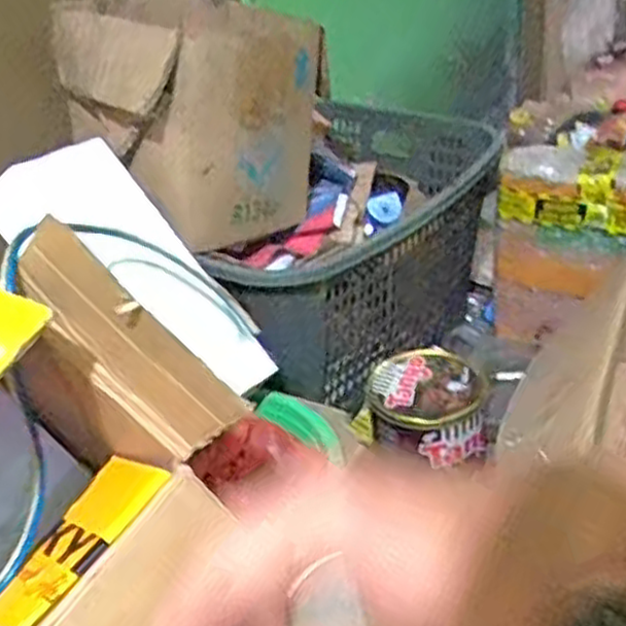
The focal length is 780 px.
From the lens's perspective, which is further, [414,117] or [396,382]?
[414,117]

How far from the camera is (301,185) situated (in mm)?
1011

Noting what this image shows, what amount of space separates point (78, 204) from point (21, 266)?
30.9 cm

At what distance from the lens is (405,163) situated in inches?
53.93

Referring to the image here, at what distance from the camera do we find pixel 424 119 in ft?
4.337

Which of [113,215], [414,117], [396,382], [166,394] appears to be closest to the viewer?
[166,394]

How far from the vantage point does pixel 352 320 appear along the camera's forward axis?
1.015 m

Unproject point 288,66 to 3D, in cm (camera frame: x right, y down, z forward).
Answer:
(-2.8, -28.3, 89.5)

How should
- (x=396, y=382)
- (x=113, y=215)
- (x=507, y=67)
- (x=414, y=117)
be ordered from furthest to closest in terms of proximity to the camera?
1. (x=507, y=67)
2. (x=414, y=117)
3. (x=396, y=382)
4. (x=113, y=215)

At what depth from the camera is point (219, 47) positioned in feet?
2.715

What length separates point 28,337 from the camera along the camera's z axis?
19.10 inches

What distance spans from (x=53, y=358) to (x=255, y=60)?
1.388 feet

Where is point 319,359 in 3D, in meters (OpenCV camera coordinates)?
(0.009, 0.060, 1.003)

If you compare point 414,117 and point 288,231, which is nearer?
point 288,231

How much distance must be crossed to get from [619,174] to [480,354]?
0.355 m

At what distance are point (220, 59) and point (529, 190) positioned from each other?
459 mm

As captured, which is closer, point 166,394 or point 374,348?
point 166,394

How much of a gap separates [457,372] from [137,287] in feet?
1.360

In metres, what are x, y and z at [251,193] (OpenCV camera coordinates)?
(-0.074, -0.145, 0.946)

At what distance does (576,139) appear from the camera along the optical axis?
1.140 metres

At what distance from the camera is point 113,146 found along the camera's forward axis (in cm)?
92.1

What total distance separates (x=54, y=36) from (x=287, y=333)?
1.521 ft

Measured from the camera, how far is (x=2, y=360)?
0.487m
